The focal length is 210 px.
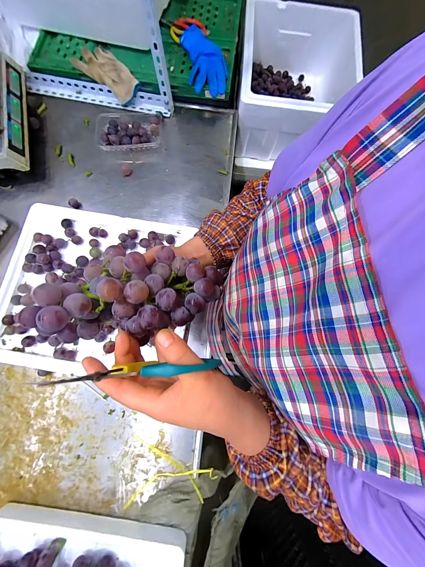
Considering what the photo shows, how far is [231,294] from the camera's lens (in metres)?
0.282

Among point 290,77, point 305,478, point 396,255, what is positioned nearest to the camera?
point 396,255

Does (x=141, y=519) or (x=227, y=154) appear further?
(x=227, y=154)

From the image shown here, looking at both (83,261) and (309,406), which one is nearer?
(309,406)

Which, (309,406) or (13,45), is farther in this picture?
(13,45)

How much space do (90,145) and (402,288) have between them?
2.464 feet

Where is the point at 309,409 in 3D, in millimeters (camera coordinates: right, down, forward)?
(89, 116, 190)

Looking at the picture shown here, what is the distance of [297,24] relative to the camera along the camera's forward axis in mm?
647

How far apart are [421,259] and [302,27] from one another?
957 mm

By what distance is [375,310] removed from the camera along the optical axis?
0.156 meters

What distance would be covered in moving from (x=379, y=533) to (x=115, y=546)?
0.489 m

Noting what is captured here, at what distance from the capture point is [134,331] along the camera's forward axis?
235 mm

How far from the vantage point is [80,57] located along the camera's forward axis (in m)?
0.590

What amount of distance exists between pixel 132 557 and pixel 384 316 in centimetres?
62.8

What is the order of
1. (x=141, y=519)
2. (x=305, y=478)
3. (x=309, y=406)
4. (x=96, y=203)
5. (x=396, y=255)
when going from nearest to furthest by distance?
(x=396, y=255), (x=309, y=406), (x=305, y=478), (x=141, y=519), (x=96, y=203)

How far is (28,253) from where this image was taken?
50.5cm

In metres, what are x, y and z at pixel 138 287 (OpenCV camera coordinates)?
(-0.080, 0.005, 0.222)

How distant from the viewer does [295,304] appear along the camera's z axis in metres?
0.212

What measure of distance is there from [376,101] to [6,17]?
3.568ft

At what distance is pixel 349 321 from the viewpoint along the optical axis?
0.553 ft

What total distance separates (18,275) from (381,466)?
0.701 metres

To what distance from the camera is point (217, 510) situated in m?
0.526

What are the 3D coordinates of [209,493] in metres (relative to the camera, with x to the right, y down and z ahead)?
(-0.006, 0.466, 0.460)
